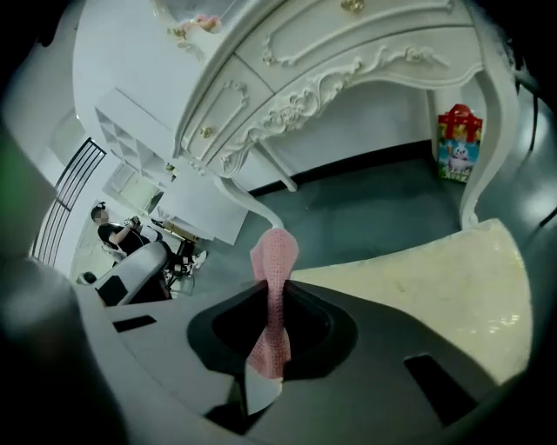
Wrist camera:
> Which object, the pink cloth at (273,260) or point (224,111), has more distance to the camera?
point (224,111)
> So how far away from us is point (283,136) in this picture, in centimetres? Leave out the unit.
70.7
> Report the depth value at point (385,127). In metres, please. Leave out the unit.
0.443
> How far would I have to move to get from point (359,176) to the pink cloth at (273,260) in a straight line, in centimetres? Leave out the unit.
82.3
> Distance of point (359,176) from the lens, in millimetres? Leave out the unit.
694
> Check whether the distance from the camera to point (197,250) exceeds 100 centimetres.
yes
